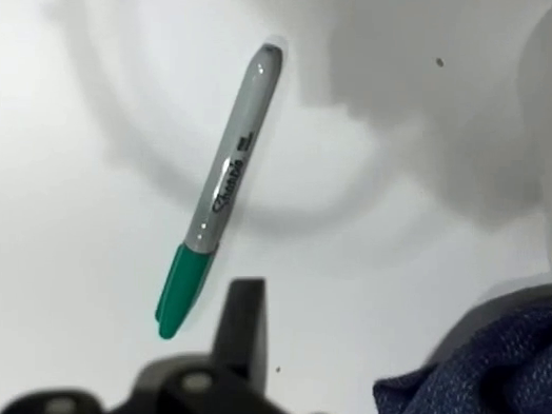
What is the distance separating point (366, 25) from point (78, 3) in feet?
0.329

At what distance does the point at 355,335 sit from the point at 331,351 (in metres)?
0.014

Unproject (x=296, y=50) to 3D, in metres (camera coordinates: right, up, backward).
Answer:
(0.008, 0.057, -0.280)

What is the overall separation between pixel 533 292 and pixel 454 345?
1.74 inches

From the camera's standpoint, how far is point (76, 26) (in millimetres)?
279

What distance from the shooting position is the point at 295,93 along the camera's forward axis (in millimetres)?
289

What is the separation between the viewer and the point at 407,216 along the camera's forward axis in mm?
315

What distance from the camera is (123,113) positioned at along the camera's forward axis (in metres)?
0.296

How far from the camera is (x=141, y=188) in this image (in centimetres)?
31.3

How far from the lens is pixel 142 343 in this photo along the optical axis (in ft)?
1.173

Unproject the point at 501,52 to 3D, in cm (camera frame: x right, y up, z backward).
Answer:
(8.2, 5.6, -27.6)

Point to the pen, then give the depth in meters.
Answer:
(220, 185), 0.303 meters

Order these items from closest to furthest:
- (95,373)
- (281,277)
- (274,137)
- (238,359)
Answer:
(238,359)
(274,137)
(281,277)
(95,373)

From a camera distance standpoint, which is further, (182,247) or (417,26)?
(182,247)

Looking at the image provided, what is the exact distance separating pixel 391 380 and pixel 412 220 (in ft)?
0.286

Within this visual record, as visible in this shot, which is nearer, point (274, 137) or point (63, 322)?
point (274, 137)

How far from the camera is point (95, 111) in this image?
296 mm

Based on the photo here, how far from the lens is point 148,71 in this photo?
0.287 metres
